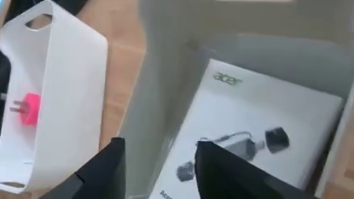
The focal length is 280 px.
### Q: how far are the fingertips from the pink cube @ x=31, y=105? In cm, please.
28.1

